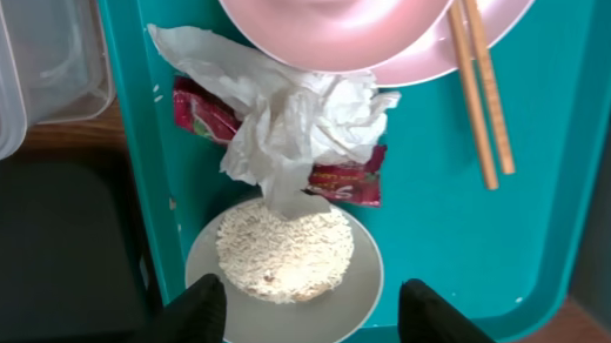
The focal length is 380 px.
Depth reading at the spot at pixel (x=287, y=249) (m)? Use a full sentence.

The camera is separated from the spot at pixel (x=287, y=249) by 0.262m.

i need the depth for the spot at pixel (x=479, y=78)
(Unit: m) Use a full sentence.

The estimated depth of the spot at pixel (x=479, y=78) from the camera is 0.216m.

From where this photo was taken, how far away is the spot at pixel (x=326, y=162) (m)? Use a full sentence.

From the look of it, the spot at pixel (x=326, y=162) is 0.225m from the camera.

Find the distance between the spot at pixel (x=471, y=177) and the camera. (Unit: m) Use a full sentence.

From the lens, the spot at pixel (x=471, y=177) is about 0.264m away.

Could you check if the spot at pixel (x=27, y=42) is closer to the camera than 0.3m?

Yes.

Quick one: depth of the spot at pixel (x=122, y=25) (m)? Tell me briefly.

The scene depth at the spot at pixel (x=122, y=25) is 0.212m.

